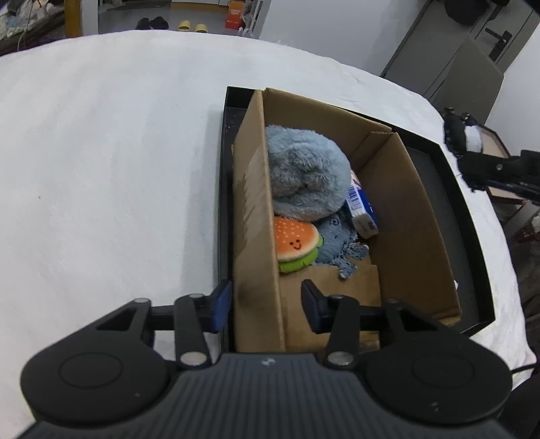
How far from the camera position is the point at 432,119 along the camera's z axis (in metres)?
0.567

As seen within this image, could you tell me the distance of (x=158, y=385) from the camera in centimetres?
4.6

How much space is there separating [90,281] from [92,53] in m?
0.500

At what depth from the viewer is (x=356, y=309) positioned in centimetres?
8.8

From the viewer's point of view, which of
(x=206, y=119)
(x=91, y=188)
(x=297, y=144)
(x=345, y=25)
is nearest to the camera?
(x=297, y=144)

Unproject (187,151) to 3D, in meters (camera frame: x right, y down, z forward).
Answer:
(-0.093, -0.084, 0.273)

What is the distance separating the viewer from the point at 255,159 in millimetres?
165

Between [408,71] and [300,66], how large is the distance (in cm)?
126.9

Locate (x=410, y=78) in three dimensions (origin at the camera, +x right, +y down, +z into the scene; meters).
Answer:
(0.902, -0.917, 1.211)

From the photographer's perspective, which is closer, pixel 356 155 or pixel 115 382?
pixel 115 382

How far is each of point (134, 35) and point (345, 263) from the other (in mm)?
650

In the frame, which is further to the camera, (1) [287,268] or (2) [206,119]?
(2) [206,119]

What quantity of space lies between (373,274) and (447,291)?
8.6cm

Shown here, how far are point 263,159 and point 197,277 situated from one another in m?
0.117

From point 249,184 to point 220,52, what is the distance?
0.427 m

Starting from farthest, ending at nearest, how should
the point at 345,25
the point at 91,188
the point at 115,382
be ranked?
1. the point at 345,25
2. the point at 91,188
3. the point at 115,382

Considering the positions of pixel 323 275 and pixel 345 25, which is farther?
pixel 345 25

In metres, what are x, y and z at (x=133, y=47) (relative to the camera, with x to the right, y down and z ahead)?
(-0.286, -0.376, 0.380)

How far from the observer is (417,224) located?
0.648ft

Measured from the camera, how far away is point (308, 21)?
44.49 inches

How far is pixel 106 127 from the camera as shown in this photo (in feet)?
0.853

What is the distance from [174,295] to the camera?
0.194 meters

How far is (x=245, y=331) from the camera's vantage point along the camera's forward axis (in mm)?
145
